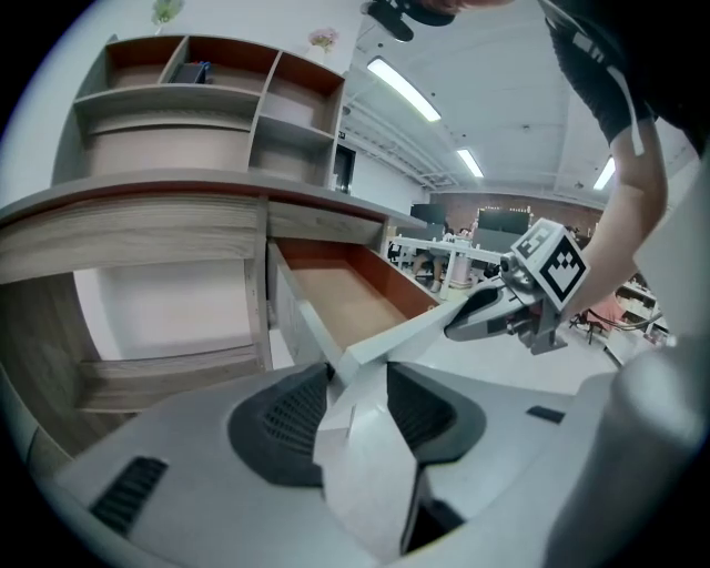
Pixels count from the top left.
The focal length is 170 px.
Give me the depth of pixel (371,165).
Options: 109 cm | 221 cm
221 cm
Checking: how far is pixel (409,161) from my camera right now?
Options: 220 cm | 468 cm | 994 cm
220 cm
Pick the nearer of pixel (396,236) and pixel (482,190).
Options: pixel (482,190) | pixel (396,236)
pixel (396,236)
How far into the scene is pixel (281,149), counting from the camera?
Options: 59 cm | 14 cm | 28 cm
28 cm
Pixel (425,217) — depth?
Options: 243 cm | 144 cm | 86 cm | 408 cm
144 cm
What's the camera depth reading for pixel (450,183)?
Options: 391 cm | 266 cm | 181 cm | 123 cm
266 cm
How long would a straight line from pixel (409,161) to pixel (396,236) be?
Options: 270 cm | 157 cm | 53 cm | 91 cm
157 cm
